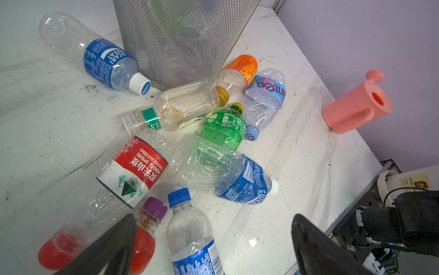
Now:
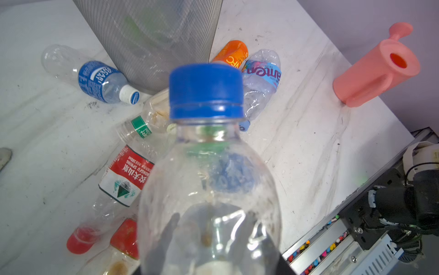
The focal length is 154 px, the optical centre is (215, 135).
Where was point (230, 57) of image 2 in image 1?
[244, 68]
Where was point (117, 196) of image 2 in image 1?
[121, 195]
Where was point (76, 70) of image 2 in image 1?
[83, 44]
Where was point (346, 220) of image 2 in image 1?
[340, 237]
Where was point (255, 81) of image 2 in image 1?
[265, 94]
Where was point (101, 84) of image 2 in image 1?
[113, 65]
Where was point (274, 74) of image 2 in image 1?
[281, 92]
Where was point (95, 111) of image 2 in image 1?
[93, 95]
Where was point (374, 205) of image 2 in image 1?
[361, 224]
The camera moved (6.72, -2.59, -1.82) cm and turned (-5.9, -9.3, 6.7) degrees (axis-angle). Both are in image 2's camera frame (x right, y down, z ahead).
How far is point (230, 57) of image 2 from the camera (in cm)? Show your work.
Match in image 1: (244, 68)
Lens distortion: small, but non-square pixels can throw off triangulation
Estimated depth ≈ 33.6 cm
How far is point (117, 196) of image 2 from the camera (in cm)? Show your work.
Match in image 1: (121, 195)
Lens distortion: small
Corrected for the turn = (121, 195) rotated by (5.9, 9.3, -6.7) degrees = (161, 182)
Shift in x = 161 - 117 = 44 px
Pixels from centre = 161 - 215 = -54 px
Depth = (focal length · move right - pixels from centre · move ahead) / shift = (154 · 6.72 - (-54) · (-1.82)) / 44 = (1034.88 - 98.28) / 44 = 936.6 / 44 = 21.3 cm
